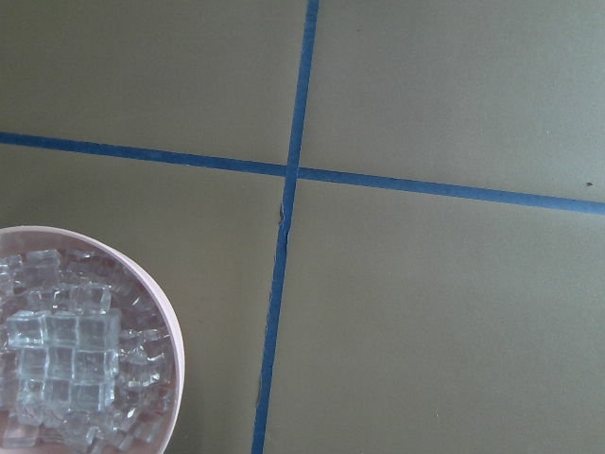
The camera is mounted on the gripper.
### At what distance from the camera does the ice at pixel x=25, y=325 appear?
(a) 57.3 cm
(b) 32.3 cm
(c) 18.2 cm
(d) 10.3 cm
b

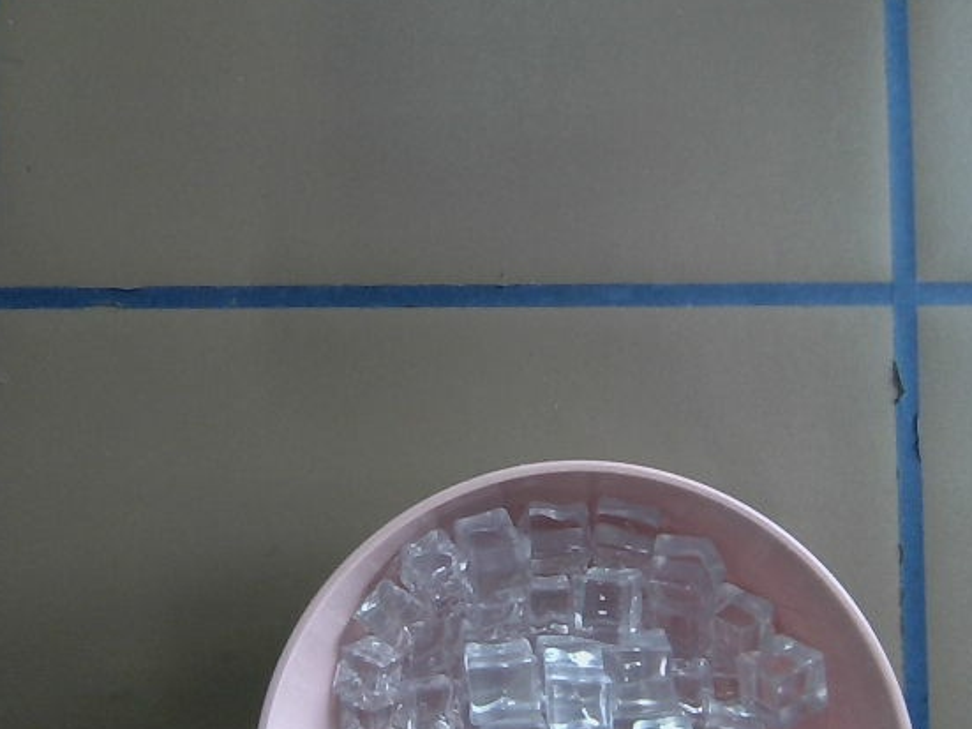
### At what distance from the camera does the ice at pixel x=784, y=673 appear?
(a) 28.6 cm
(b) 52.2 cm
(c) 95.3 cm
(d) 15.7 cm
a

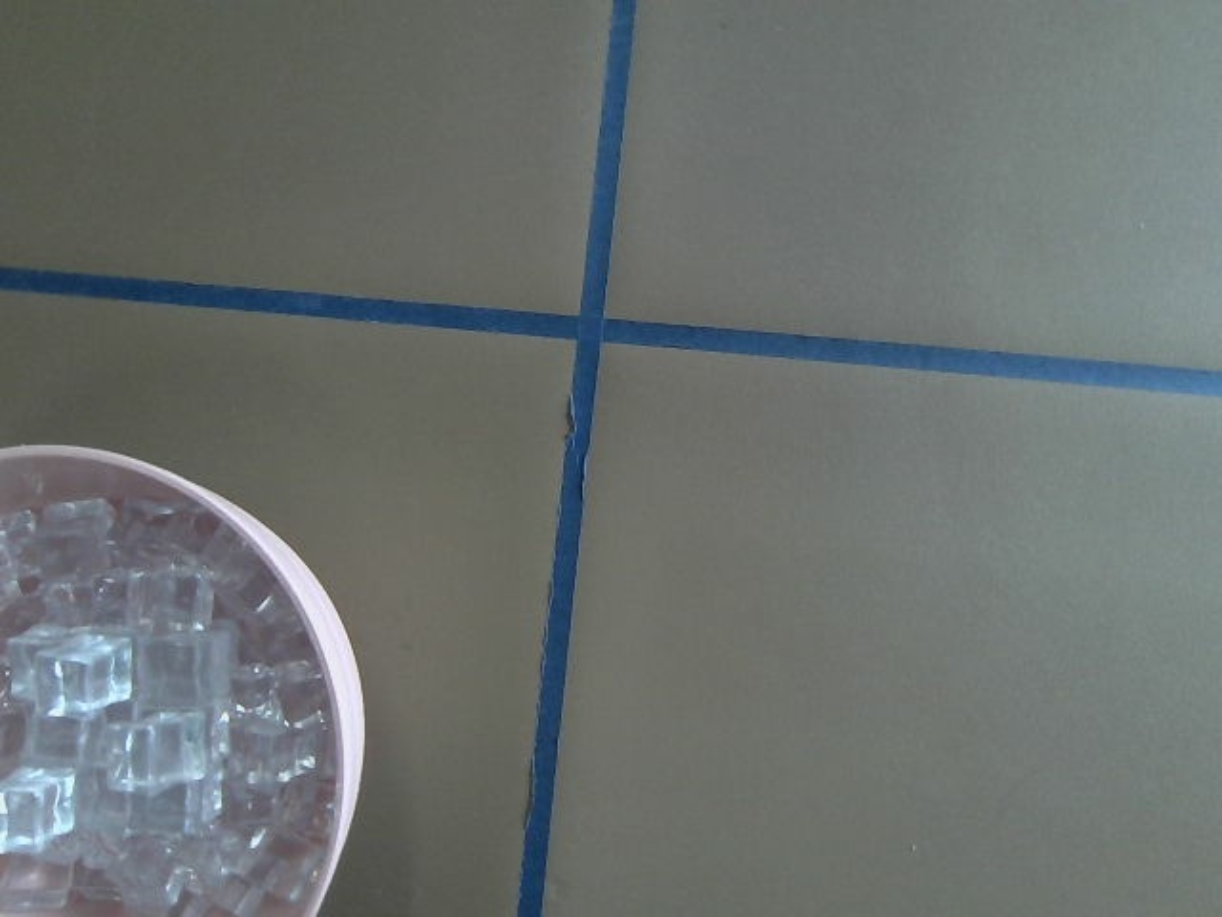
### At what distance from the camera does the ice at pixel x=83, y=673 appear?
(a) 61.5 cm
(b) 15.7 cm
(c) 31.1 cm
c

